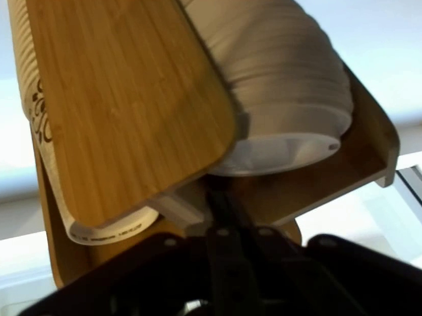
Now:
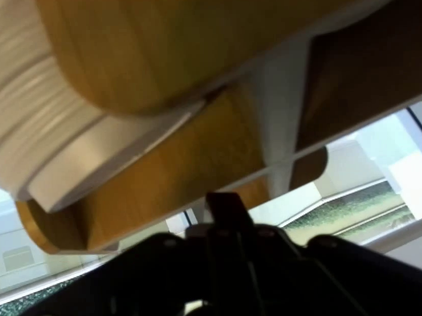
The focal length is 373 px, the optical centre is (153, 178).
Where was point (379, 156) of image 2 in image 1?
[400, 250]
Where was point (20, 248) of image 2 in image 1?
out of view
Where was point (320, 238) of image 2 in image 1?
on the gripper
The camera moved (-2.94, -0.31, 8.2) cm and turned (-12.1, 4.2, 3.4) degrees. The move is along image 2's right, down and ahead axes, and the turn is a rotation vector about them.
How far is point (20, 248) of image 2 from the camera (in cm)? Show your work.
In image 1: out of view, so can't triangulate
Estimated depth ≈ 153.8 cm
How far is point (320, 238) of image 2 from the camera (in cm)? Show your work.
In image 1: it moves with the camera, so can't triangulate
Estimated depth ≈ 12.3 cm
